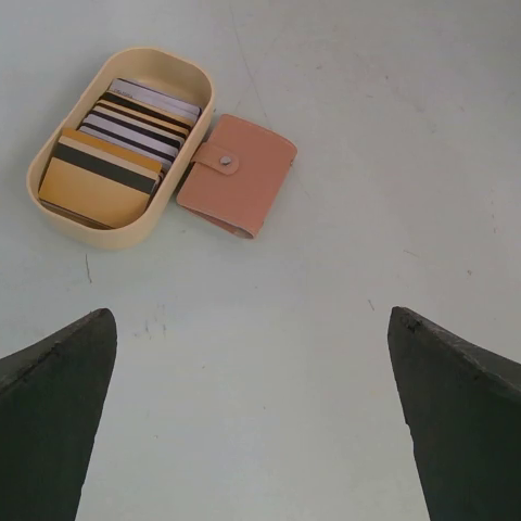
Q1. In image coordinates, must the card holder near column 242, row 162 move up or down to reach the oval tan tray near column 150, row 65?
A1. Up

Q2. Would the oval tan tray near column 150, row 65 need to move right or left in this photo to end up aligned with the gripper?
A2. Right

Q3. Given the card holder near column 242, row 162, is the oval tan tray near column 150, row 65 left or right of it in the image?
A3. Left

